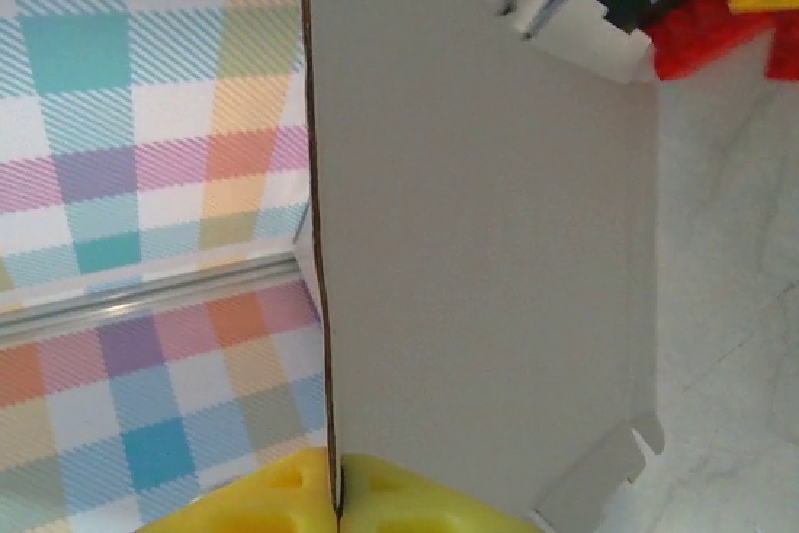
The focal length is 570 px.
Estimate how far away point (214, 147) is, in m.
0.70
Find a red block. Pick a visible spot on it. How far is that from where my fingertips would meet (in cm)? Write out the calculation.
Where the fingertips would meet: at (336, 483), depth ≈ 9.3 cm
Red block: at (700, 32), depth ≈ 29.3 cm
Ahead = object depth - fingertip depth = 29.3 - 9.3 = 20.0 cm
Right of the fingertips ≈ 19.2 cm
Down from the fingertips ≈ -15.7 cm
Straight-line distance = √(ahead² + right² + down²) = √(20.0² + 19.2² + (-15.7)²) = 31.9 cm
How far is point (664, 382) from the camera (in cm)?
38.0
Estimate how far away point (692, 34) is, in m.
0.30
